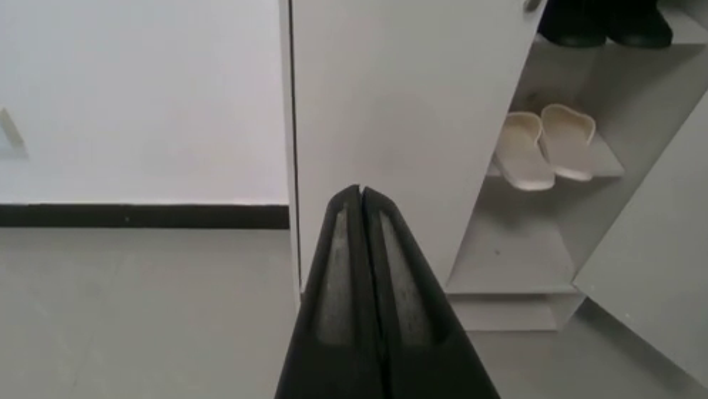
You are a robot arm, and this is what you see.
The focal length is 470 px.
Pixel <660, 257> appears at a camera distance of 71 centimeters.
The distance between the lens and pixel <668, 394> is 90 centimeters.
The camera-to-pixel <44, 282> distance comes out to 94 centimeters.
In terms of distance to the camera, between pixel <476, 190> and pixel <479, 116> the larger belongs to pixel <476, 190>.
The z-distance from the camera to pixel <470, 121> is 58 centimeters.
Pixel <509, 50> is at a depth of 52 centimeters.
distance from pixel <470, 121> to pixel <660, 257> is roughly 38 centimeters
